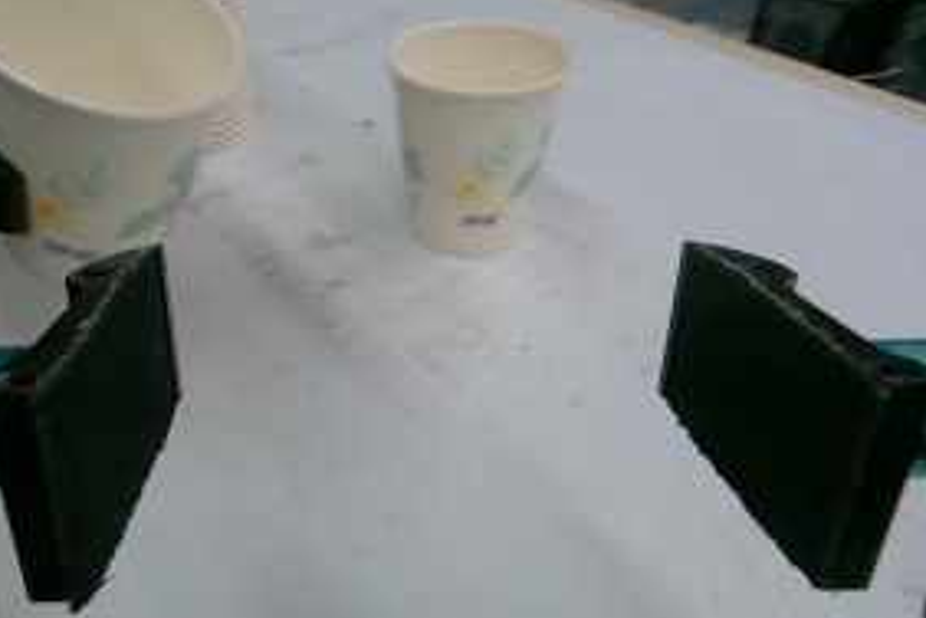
Along its longest axis, the cup at pixel (477, 70) measures 0.098 meters.
The cup at pixel (477, 70) measures 0.057 meters across.
As far as I can tell, the cup at pixel (477, 70) is 0.310 meters from the camera.
